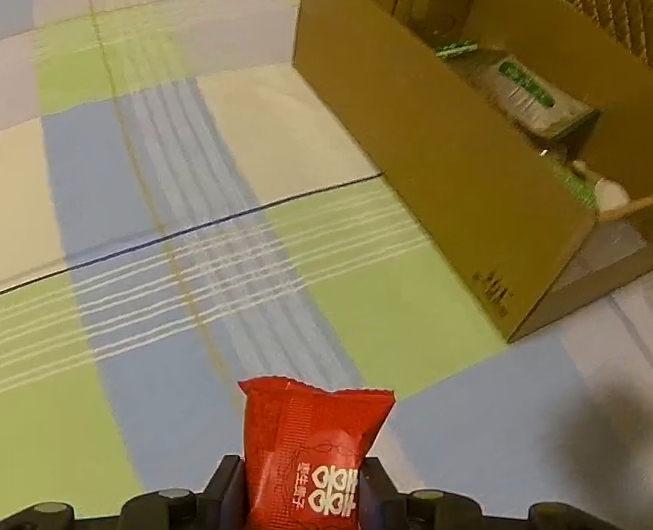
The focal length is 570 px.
Distance of the red sachet @ (307, 487) from camera < 7 cm?

No.

How far does the surface at (200, 394) lie from the point of view of this shot? Report lengths in cm.

31.4 cm, roughly.

Camera-to-surface at (94, 167) range? Report lengths in cm.

Approximately 40.8 cm.

Give me the range from the camera to the surface at (5, 305). Report lengths in cm.

Maybe 32.7 cm.

